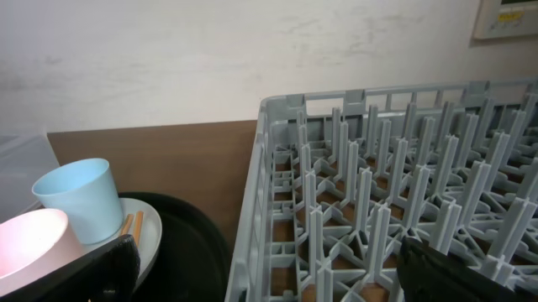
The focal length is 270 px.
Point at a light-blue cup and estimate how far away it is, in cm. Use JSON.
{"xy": [87, 202], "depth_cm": 29.0}
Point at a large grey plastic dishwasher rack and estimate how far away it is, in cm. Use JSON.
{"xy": [359, 195], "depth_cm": 27.3}
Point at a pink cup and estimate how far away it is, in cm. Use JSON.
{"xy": [56, 247], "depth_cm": 22.2}
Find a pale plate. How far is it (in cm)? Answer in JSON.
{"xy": [133, 205], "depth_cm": 35.5}
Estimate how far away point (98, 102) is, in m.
0.642
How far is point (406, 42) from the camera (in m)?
0.543
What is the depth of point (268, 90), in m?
0.603
